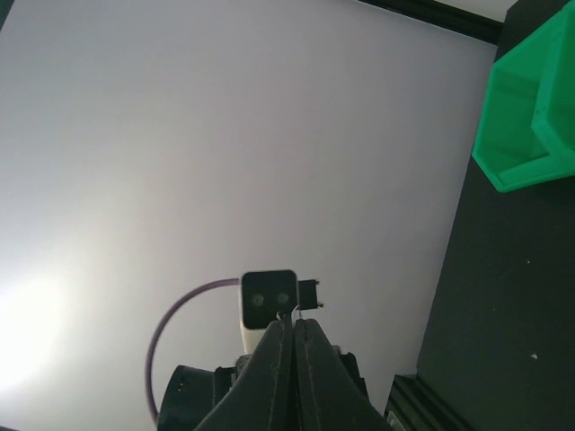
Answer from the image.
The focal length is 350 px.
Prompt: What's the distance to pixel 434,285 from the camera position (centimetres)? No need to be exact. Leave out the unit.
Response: 70

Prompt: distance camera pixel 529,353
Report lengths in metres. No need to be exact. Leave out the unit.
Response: 0.40

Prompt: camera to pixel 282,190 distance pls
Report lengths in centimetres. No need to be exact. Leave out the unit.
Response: 69

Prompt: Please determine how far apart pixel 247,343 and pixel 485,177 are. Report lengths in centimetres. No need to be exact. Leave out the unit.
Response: 52

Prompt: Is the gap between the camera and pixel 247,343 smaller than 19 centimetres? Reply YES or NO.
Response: NO.

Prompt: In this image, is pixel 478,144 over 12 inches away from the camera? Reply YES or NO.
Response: YES.

